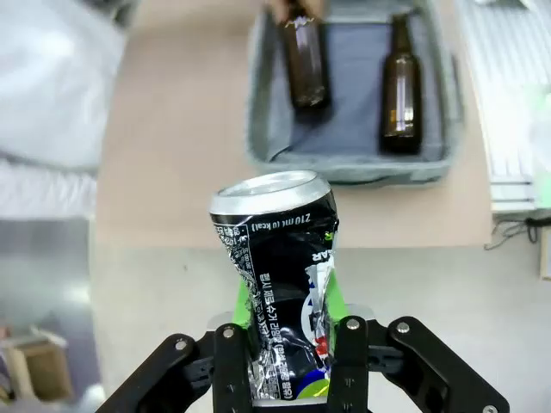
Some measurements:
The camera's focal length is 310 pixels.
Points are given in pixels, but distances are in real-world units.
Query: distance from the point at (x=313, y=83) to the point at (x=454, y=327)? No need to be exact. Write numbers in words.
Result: One hundred thirteen centimetres
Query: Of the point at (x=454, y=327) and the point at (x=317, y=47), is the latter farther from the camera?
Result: No
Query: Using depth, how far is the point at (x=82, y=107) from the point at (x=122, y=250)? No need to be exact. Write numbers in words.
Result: One hundred twenty-four centimetres
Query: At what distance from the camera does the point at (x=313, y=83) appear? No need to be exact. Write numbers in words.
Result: Thirty-six centimetres
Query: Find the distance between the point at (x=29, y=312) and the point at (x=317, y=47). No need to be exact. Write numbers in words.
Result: Two hundred sixty-eight centimetres
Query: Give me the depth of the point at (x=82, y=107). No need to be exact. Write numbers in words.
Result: Forty-nine centimetres
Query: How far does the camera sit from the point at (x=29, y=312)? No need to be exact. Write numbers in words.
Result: One hundred eighty-three centimetres
